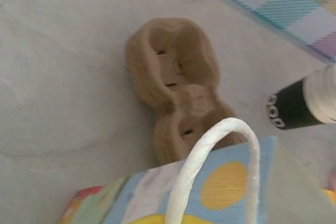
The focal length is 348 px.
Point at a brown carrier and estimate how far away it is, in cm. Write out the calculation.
Pixel: (175, 79)
Opposite edges: (139, 99), (220, 71)
Size in the image = sqrt((220 - 139)**2 + (99 - 71)**2) = 86 px
Actual size ~ 10.9 cm
Distance from the camera = focal length * actual size / size in the image = 348 * 10.9 / 86 = 44.1 cm
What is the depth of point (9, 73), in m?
0.374
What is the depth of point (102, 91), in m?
0.432
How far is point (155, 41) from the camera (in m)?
0.424
